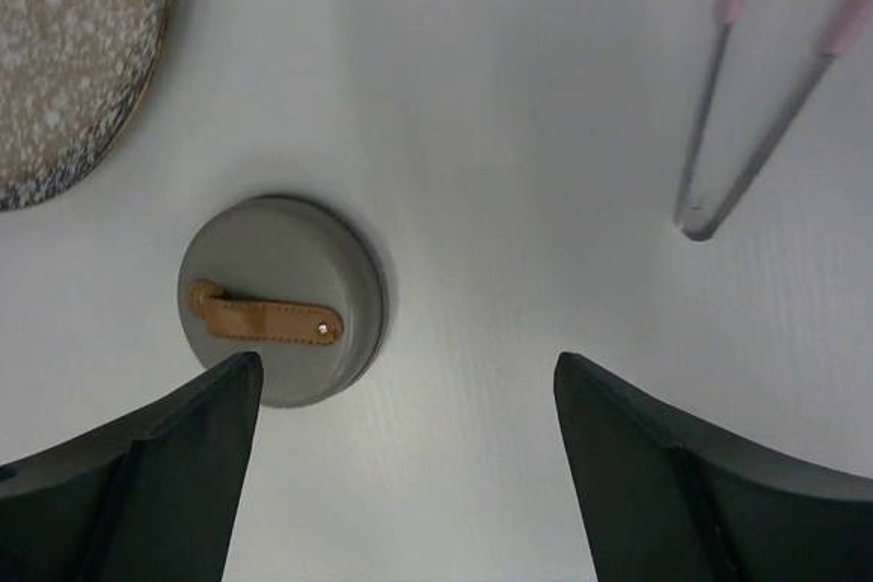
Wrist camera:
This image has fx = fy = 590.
whats the distance to the speckled plate at (47, 12) from the gripper fingers
[millimeters] Digits only.
Answer: 286
whats the distance to the grey disc at (275, 249) from the gripper fingers
[millimeters] Digits only.
Answer: 152
